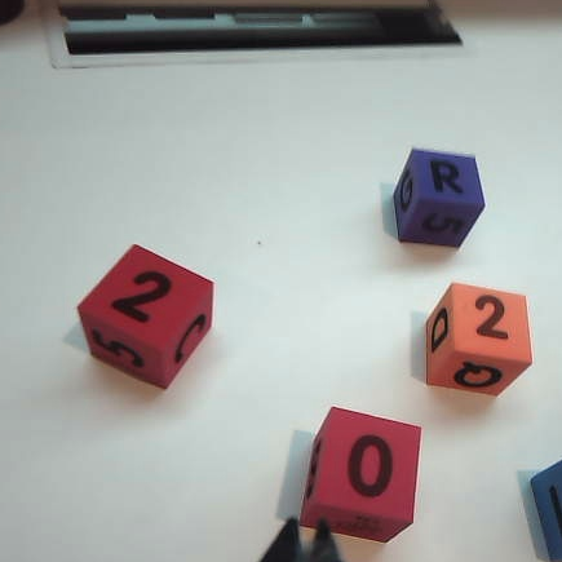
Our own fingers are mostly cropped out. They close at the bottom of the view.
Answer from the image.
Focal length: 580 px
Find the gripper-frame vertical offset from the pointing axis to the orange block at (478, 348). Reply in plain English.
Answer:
In gripper coordinates, the vertical correction needed to align with the orange block at (478, 348) is 4.4 inches down.
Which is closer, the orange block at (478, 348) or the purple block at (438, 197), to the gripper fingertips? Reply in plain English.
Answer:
Between the orange block at (478, 348) and the purple block at (438, 197), the end effector is closest to the orange block.
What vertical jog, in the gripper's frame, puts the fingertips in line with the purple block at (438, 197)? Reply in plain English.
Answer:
The up/down offset of the purple block at (438, 197) from the tool axis, in the gripper's frame, is 2.0 inches down.
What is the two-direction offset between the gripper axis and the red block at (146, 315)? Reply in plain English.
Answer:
The in-plane displacement from the gripper axis to the red block at (146, 315) amounts to 4.2 inches left and 3.0 inches down.
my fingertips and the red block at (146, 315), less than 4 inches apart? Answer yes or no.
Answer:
No.
